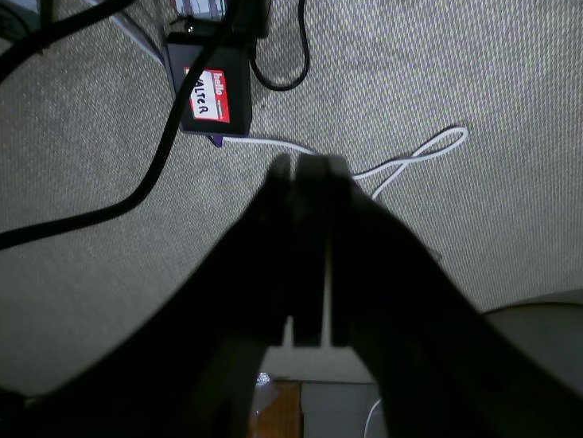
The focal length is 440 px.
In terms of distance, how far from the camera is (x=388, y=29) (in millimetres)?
562

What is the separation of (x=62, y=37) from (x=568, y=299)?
1.147 meters

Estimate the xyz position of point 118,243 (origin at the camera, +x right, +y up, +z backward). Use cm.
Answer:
(-35.1, -5.0, -91.4)

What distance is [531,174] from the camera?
732 millimetres

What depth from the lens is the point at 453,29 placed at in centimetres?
55.8

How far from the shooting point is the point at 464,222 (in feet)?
2.717

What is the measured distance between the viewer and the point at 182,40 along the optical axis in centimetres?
51.2

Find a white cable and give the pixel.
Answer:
(419,156)

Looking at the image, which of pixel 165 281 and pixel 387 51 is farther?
pixel 165 281

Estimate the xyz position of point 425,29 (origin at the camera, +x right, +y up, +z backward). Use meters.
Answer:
(0.175, 0.245, -0.560)

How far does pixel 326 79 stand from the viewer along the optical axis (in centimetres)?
61.8

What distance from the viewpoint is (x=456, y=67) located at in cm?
59.7

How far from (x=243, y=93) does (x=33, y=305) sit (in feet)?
2.940

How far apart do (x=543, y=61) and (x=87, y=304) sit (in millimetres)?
1085

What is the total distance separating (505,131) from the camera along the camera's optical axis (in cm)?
67.0

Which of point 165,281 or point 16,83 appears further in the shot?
point 165,281

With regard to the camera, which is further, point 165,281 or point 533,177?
point 165,281

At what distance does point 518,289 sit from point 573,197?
30.7 centimetres
